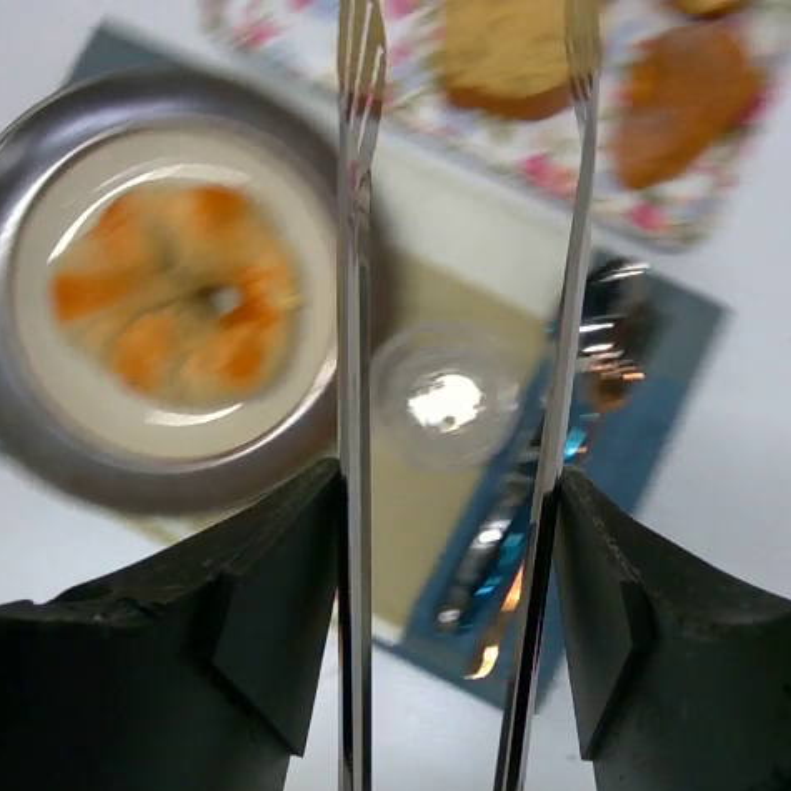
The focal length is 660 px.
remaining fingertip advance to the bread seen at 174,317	13.8 cm
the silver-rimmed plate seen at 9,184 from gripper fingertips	30.6 cm
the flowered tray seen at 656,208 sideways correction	10.2 cm to the right
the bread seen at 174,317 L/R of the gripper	left
